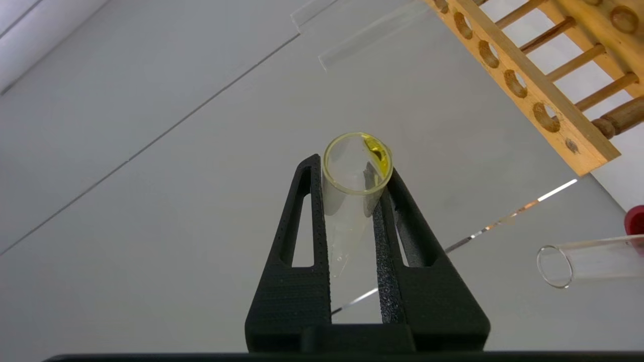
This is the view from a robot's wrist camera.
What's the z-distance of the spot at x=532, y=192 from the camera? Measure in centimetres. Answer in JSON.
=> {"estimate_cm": 38.2}
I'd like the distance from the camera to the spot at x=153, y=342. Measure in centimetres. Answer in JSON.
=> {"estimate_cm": 50.6}
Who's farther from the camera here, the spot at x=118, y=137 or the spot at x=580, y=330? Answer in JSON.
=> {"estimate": "spot at x=118, y=137"}
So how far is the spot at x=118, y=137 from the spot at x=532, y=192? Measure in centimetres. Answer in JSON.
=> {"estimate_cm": 67.5}
